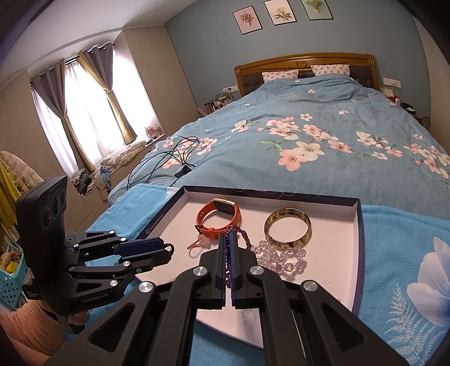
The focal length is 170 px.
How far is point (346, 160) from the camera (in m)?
0.38
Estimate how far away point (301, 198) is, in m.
0.22
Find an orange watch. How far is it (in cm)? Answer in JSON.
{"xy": [222, 205], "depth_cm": 26.4}
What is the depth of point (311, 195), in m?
0.21
